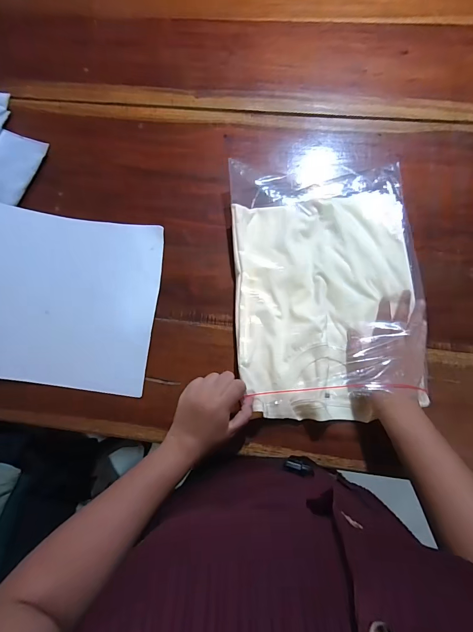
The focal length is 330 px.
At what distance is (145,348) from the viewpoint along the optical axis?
530mm

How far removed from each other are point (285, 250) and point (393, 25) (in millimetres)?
472

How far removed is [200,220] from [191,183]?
0.070m

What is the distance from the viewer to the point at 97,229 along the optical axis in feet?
1.856

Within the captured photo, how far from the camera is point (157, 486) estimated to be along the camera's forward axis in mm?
388

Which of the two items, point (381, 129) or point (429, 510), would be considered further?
point (381, 129)

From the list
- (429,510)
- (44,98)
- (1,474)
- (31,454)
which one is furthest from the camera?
(44,98)

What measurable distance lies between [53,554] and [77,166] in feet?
1.902

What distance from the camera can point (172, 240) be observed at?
565 mm

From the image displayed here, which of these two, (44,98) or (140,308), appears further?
(44,98)

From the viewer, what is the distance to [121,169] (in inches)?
23.15

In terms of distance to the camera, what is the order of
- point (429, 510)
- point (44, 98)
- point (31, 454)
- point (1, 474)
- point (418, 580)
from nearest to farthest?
point (418, 580)
point (429, 510)
point (1, 474)
point (31, 454)
point (44, 98)

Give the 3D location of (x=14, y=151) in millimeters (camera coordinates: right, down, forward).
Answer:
(-382, -283, 568)

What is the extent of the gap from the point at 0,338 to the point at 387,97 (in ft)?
2.502

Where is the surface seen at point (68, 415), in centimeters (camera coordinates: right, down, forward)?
(-27.2, 16.0, 53.3)

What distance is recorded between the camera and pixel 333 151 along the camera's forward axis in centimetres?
56.0

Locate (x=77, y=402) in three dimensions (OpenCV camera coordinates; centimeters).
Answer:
(-25.7, 13.9, 53.1)

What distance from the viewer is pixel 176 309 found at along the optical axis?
1.774 feet

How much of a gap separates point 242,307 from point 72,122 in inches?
18.23

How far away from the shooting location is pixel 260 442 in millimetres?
496

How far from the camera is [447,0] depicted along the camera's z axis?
0.592 m

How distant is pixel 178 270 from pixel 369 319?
316mm

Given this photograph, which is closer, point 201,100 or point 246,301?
point 246,301
